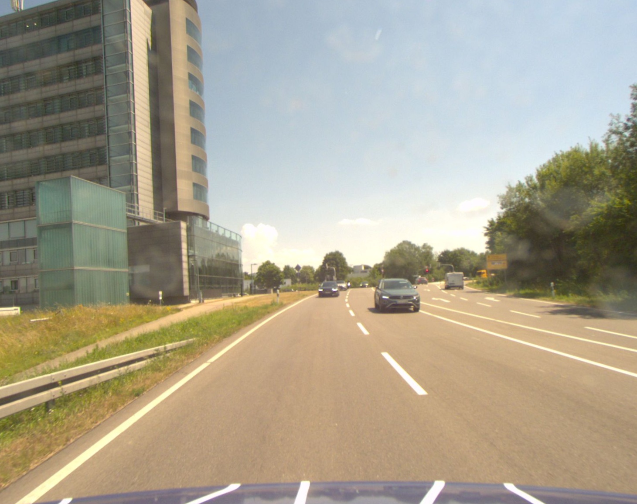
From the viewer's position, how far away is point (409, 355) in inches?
342

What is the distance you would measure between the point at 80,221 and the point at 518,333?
30.0m

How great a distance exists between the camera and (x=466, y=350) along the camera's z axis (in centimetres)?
907

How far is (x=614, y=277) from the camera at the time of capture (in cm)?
2864

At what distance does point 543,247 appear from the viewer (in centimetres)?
3963

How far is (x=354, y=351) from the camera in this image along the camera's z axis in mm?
9302

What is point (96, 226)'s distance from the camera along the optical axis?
31.1 metres

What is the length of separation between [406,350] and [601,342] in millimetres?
4816

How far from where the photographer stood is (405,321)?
15.6m

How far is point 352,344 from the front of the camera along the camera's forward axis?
408 inches

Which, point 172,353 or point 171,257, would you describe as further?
point 171,257

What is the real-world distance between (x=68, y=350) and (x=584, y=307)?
84.1 feet

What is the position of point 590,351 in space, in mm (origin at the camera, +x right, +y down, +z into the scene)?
(5848, 2168, 8643)

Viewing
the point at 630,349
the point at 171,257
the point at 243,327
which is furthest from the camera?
the point at 171,257

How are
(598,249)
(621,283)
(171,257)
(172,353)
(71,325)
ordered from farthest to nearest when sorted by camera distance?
(171,257) → (598,249) → (621,283) → (71,325) → (172,353)

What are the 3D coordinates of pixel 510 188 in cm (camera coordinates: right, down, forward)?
(1877, -613, 4044)

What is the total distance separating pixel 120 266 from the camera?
33.2 m

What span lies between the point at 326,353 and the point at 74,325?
21550 mm

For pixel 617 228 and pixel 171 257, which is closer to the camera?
pixel 617 228

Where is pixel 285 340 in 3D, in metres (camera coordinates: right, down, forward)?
(-0.97, 2.55, 11.22)

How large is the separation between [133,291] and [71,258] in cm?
1406

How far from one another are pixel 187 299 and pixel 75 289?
46.2 ft

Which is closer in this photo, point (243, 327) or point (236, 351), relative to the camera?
point (236, 351)
